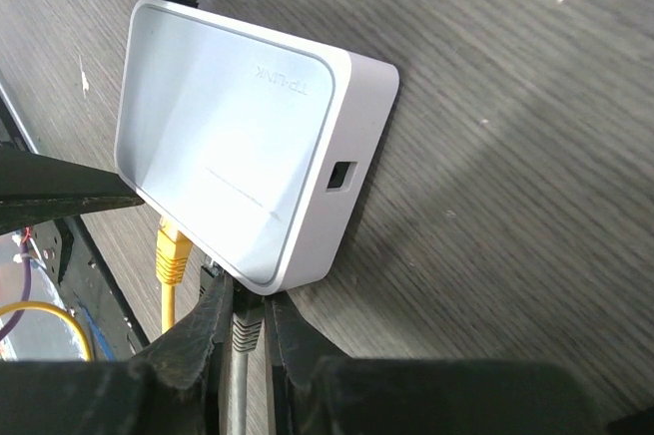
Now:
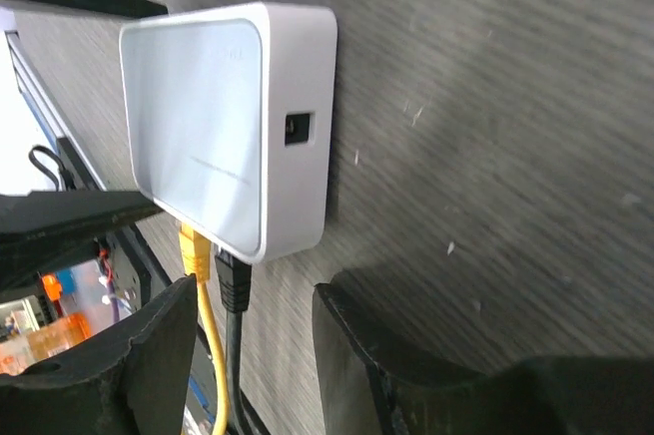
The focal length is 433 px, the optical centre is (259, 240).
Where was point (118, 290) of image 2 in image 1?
[33, 250]
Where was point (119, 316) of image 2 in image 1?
[31, 278]
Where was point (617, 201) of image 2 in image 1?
[444, 213]
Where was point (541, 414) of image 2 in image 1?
on the gripper
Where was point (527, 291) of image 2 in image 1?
[387, 271]
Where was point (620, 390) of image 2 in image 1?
on the gripper
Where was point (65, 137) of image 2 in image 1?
out of view
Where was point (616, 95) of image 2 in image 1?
[450, 144]
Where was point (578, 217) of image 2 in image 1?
[423, 221]
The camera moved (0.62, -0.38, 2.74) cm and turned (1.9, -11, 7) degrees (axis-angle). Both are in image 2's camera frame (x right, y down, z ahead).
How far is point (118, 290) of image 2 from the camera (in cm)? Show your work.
Match in image 1: (33, 250)
Lens distortion: small
Corrected for the turn = (33, 250) rotated by (-1.9, 11, -7) degrees = (133, 284)
Shift in x = 133 − 118 = 15 px
Pixels from centre = 133 − 259 = -126 px
Depth = (focal length × move right − pixels from centre × move ahead) ÷ shift = (433 × 0.62 − (-126) × 2.74) ÷ 15 = (268.46 − (-345.24)) ÷ 15 = 613.7 ÷ 15 = 40.9 cm
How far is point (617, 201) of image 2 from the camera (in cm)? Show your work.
Match in image 1: (444, 213)
Lens distortion: small
Corrected for the turn = (444, 213) rotated by (-1.9, 11, -7) degrees = (547, 195)
Shift in x = 547 − 617 = -70 px
Pixels from centre = 547 − 259 = 288 px
Depth = (focal length × move right − pixels from centre × move ahead) ÷ shift = (433 × 0.62 − 288 × 2.74) ÷ (-70) = (268.46 − 789.12) ÷ (-70) = -520.66 ÷ (-70) = 7.4 cm
